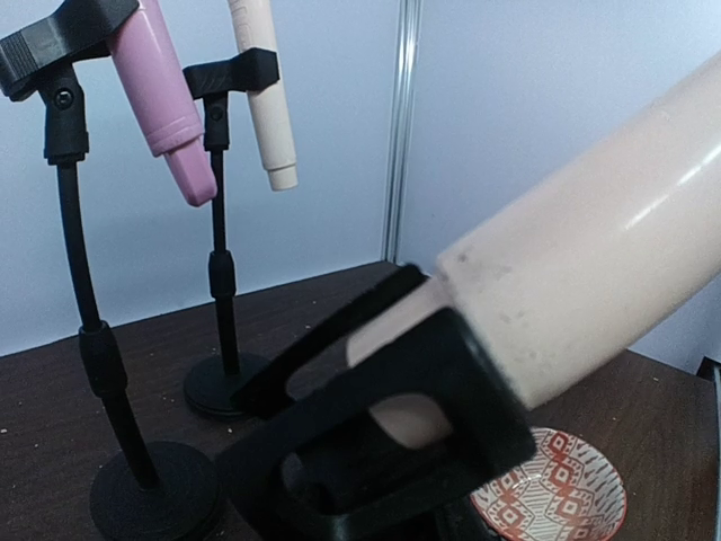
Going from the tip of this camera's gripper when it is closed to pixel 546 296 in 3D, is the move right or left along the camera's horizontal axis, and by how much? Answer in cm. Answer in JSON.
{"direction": "right", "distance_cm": 2.2}

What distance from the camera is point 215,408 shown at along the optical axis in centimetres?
32.4

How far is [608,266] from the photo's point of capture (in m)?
0.044

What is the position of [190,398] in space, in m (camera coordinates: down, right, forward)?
(0.113, -0.176, 0.332)

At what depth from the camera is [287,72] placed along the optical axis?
0.587m

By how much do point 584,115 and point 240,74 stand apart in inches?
22.11

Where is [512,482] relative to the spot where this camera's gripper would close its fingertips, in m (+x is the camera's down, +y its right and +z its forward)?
(0.104, 0.109, 0.162)

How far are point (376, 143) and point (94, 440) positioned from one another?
0.735m

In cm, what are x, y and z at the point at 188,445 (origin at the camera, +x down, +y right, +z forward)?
(13.6, -15.2, 27.2)

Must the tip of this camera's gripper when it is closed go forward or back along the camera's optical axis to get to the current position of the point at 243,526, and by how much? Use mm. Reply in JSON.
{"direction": "forward", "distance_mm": 128}

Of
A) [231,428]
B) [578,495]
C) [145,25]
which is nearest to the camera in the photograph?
[145,25]

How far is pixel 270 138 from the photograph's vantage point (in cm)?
29.5

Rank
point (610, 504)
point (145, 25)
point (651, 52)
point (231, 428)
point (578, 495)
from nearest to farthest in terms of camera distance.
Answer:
point (145, 25) → point (610, 504) → point (578, 495) → point (231, 428) → point (651, 52)

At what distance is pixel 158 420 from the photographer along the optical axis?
1.019 ft

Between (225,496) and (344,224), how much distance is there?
2.013ft

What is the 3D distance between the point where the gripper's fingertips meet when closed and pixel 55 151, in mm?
194

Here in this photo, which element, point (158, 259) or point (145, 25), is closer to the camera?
point (145, 25)

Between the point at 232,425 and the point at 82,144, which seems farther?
the point at 232,425

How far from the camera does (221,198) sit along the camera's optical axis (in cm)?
30.3

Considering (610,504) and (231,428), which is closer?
(610,504)

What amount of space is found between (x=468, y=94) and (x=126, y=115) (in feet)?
2.030

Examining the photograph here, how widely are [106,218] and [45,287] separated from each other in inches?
5.40

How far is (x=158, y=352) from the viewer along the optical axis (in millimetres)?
423

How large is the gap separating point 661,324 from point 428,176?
55.5cm

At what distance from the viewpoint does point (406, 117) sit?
2.593ft

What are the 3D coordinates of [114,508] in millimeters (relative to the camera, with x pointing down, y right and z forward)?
(160, -182, 193)

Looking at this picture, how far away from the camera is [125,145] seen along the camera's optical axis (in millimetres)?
440
